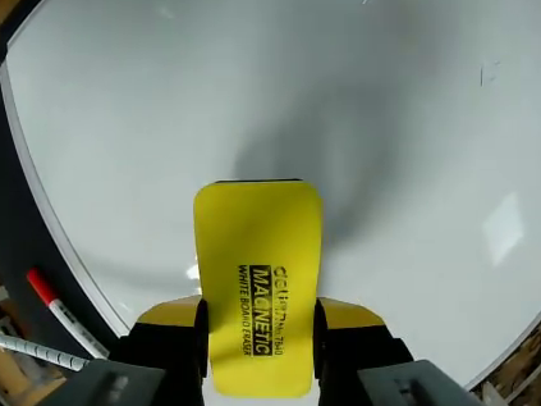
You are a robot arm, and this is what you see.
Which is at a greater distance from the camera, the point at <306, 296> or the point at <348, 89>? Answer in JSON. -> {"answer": "point at <348, 89>"}
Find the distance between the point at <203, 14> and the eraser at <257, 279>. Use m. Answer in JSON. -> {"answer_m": 0.163}
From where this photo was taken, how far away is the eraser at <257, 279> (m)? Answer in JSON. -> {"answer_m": 0.093}
